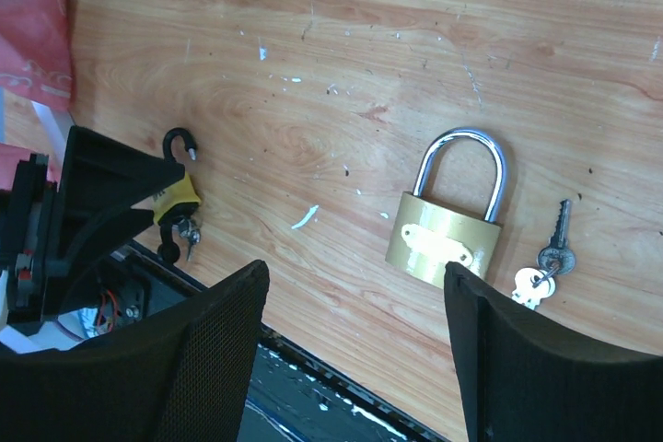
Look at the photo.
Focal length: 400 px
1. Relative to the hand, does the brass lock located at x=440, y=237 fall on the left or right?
right
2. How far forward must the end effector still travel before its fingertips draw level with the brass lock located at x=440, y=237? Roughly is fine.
~69 mm
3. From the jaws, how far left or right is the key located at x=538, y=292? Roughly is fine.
103 mm to the right
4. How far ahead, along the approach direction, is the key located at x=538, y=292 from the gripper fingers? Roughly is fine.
~37 mm
